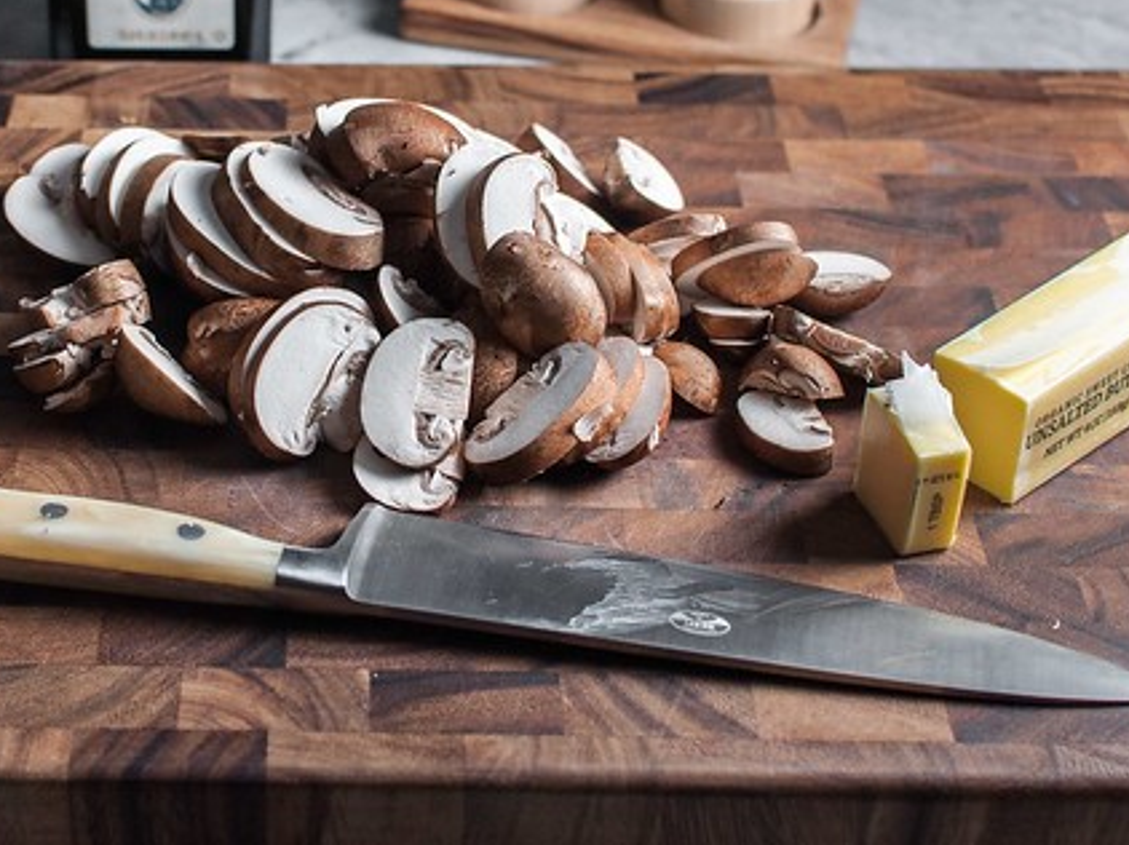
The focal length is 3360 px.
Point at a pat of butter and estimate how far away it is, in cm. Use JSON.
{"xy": [913, 461], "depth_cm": 96.5}
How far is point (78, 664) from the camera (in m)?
0.94
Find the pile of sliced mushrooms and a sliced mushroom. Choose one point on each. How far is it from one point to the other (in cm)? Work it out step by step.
Pile of sliced mushrooms: pixel (429, 300), depth ≈ 105.6 cm
Sliced mushroom: pixel (303, 378), depth ≈ 101.8 cm
Difference across the image ≈ 4.6 cm
Depth difference = 105.6 − 101.8 = 3.8 cm
Total distance = √(difference across the image² + depth difference²) = √(4.6² + 3.8²) = 6.0 cm
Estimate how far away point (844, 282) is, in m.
1.08
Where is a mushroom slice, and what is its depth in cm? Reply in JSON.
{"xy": [539, 415], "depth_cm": 99.7}
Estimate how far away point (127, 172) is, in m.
1.10
